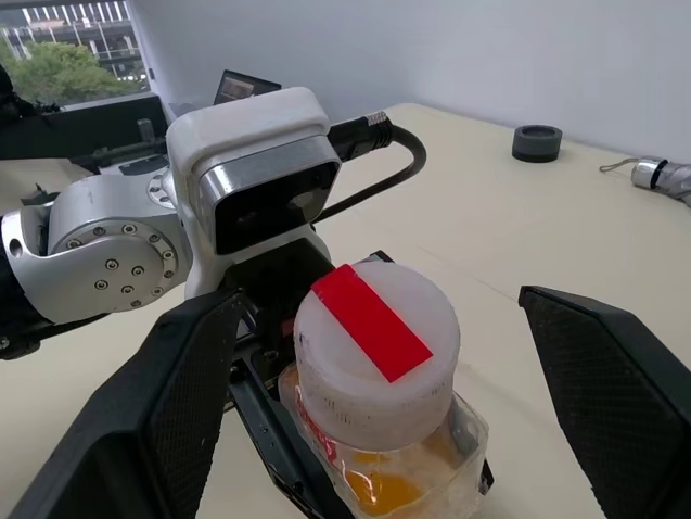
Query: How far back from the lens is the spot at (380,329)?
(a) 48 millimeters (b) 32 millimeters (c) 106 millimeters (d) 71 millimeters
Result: c
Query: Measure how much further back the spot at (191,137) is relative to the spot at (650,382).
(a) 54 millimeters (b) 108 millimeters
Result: a
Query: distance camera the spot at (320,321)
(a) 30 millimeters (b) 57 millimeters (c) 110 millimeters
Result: c
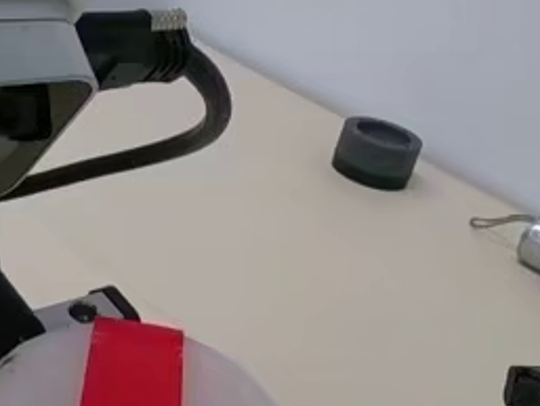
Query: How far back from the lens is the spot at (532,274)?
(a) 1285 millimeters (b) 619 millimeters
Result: b
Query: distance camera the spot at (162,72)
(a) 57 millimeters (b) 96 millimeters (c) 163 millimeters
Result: c
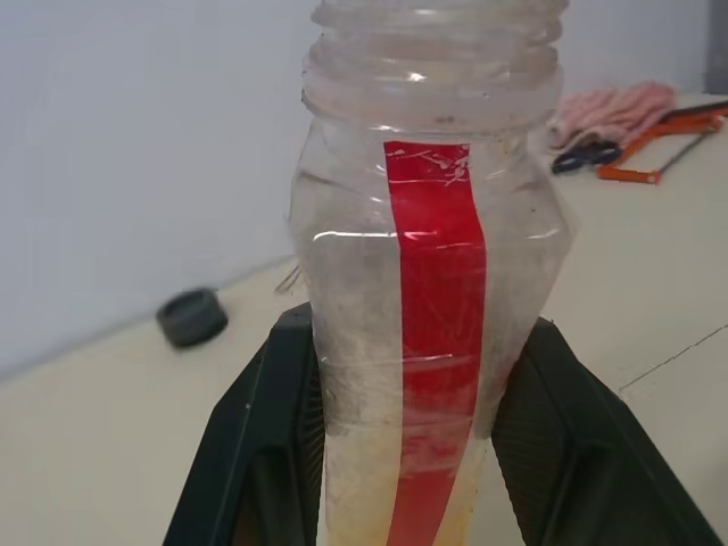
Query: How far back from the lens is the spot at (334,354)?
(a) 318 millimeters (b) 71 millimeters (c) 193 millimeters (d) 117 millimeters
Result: b
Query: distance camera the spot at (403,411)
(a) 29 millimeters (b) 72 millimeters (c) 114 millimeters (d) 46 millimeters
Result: b
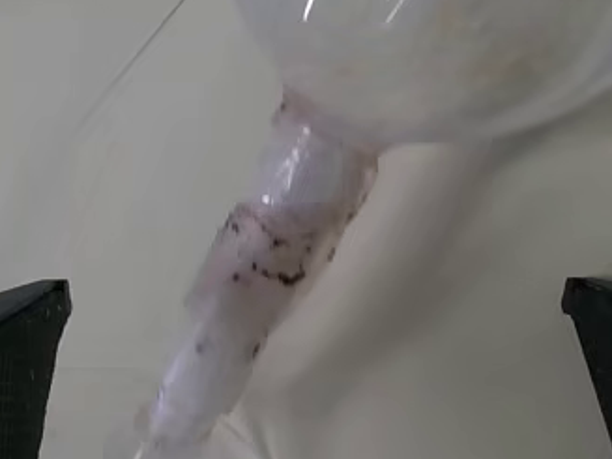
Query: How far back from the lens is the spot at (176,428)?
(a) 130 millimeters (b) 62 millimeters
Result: a
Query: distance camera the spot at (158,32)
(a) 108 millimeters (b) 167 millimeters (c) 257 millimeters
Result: c
